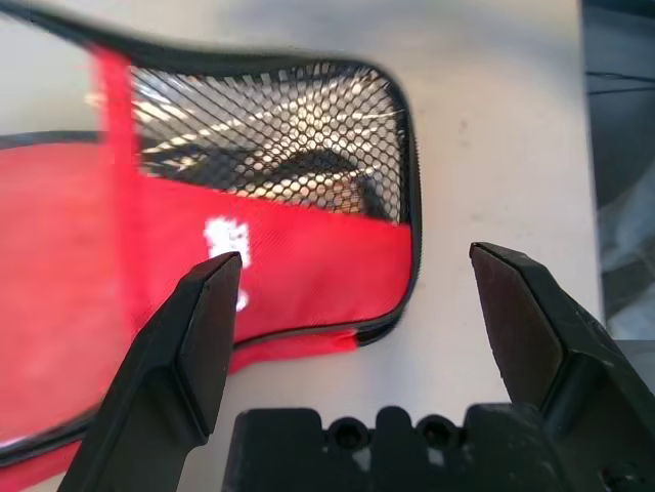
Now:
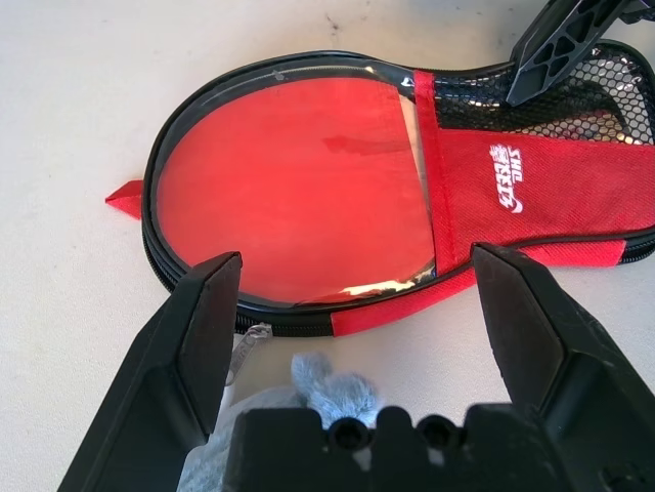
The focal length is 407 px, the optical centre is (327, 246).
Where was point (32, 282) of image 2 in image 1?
out of view
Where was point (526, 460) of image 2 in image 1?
on the gripper
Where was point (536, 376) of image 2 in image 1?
on the gripper
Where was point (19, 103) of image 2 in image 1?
out of view
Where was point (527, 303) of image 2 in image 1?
on the gripper
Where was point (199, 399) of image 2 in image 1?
on the gripper
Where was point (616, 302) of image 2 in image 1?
hidden
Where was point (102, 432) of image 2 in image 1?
on the gripper
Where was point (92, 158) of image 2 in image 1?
out of view
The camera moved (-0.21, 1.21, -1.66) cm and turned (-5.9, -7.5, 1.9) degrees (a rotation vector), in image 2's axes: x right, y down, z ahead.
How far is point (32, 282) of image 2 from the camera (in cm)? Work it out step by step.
Match in image 1: out of view, so can't triangulate
Depth ≈ 21.8 cm
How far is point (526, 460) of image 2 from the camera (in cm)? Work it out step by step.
Match in image 1: it moves with the camera, so can't triangulate
Depth ≈ 5.6 cm
